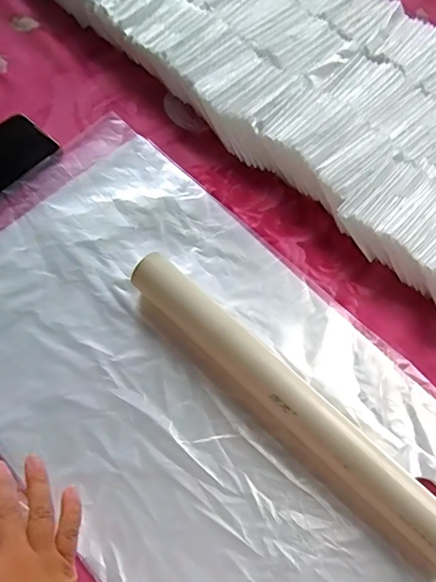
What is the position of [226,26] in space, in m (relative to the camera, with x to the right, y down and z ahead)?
(0.011, -0.295, 0.575)

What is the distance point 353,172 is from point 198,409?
0.916 feet

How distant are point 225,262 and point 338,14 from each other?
333 mm

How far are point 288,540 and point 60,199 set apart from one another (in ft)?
1.309

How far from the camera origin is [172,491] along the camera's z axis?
0.366 meters

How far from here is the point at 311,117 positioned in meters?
0.506

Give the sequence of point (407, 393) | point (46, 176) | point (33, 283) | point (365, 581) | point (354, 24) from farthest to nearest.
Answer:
1. point (354, 24)
2. point (46, 176)
3. point (33, 283)
4. point (407, 393)
5. point (365, 581)

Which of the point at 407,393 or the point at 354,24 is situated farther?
the point at 354,24

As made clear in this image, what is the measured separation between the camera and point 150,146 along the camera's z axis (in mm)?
541

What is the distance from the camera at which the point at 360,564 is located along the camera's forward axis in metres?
0.335

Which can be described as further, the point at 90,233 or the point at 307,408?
the point at 90,233

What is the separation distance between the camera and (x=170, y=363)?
1.369 ft

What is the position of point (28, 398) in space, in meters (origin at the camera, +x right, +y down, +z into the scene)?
(-0.166, 0.097, 0.399)

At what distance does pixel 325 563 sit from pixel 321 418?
0.116m

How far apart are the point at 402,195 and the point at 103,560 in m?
0.425

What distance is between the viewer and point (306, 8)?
0.583 meters

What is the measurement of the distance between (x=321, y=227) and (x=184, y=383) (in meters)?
0.222

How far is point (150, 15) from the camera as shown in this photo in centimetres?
58.2

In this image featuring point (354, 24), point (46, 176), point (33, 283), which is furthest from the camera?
point (354, 24)

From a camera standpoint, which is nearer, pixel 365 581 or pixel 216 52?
pixel 365 581

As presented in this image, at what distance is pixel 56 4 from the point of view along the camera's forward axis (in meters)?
0.632

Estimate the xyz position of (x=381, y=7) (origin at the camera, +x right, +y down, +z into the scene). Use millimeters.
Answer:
(190, -321, 578)

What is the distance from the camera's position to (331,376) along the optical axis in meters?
0.403
